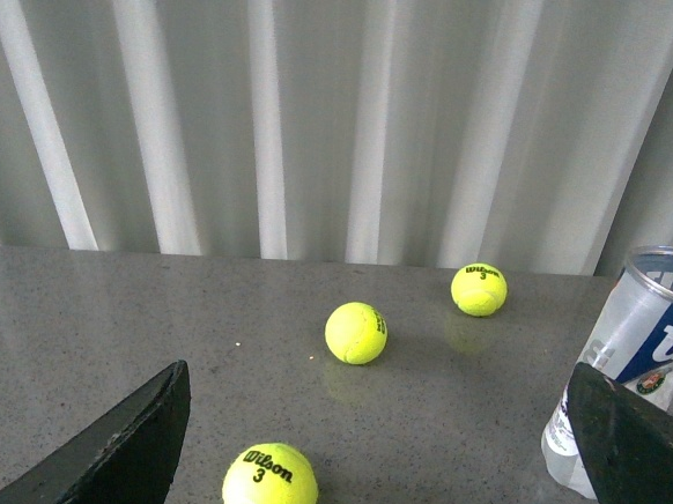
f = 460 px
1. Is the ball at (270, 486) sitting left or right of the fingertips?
Left
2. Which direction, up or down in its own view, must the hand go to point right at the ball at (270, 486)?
Down
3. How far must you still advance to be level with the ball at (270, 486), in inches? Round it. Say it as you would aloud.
Five inches
